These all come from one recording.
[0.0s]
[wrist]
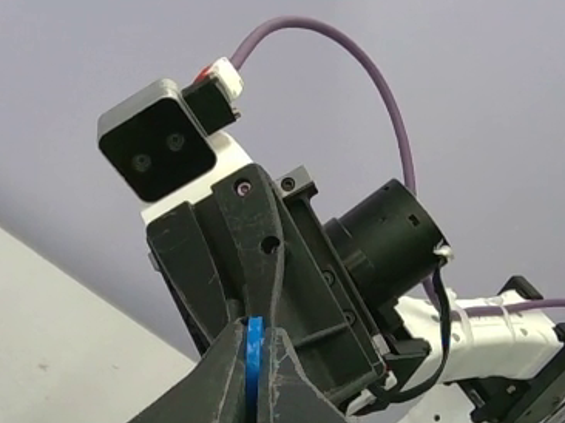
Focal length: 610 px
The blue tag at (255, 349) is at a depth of 0.121 m.
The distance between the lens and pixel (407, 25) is 0.766 m.
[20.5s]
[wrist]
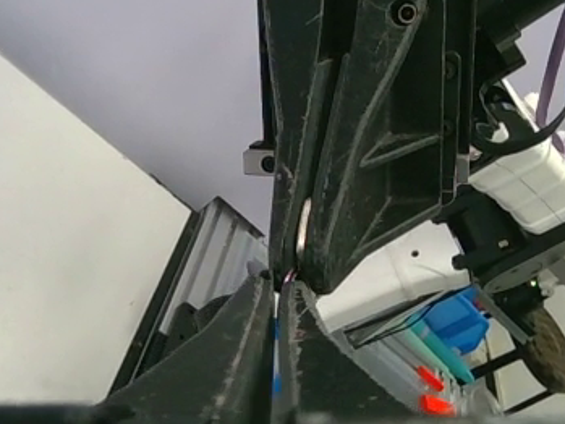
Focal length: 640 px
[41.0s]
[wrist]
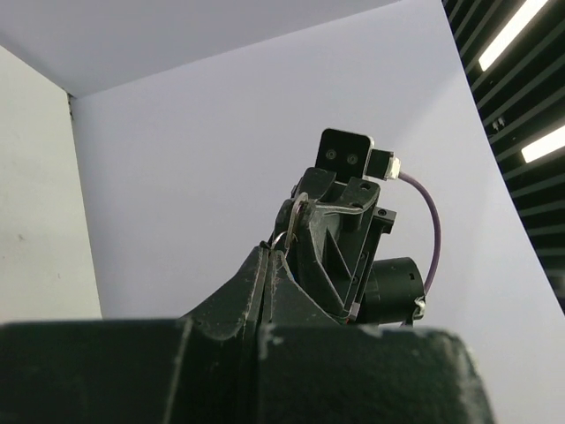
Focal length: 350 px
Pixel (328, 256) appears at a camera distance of 0.201 m.
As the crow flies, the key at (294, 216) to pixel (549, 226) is 2.658 m.
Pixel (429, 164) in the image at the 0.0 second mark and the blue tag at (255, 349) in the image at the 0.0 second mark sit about 0.713 m from each other.
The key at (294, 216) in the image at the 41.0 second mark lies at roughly 0.151 m from the camera.
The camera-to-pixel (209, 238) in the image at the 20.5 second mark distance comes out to 0.849 m.
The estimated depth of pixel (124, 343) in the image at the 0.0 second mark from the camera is 0.884 m.
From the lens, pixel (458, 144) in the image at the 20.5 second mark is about 0.216 m away.
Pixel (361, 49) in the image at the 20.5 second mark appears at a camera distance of 0.173 m.
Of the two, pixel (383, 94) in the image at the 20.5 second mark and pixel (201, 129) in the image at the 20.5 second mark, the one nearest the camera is pixel (383, 94) in the image at the 20.5 second mark.
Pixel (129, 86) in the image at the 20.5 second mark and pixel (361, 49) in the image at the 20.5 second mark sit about 0.700 m from each other.
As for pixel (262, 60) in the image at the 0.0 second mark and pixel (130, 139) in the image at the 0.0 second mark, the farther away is pixel (262, 60) in the image at the 0.0 second mark.
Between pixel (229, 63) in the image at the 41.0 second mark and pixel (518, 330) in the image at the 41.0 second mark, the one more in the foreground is pixel (518, 330) in the image at the 41.0 second mark.
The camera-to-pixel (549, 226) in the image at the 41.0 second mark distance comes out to 2.187 m.
